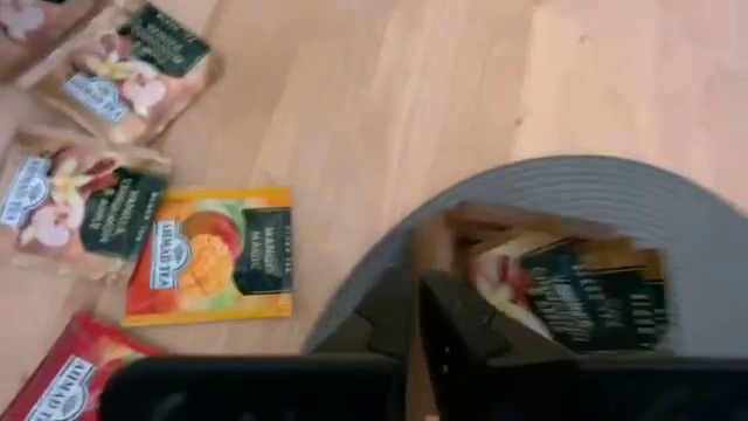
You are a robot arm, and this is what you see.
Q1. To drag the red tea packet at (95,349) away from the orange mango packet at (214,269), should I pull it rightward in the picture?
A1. no

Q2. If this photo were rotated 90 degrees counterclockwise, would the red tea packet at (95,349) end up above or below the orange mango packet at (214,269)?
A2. below

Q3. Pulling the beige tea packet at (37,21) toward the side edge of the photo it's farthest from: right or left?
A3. right

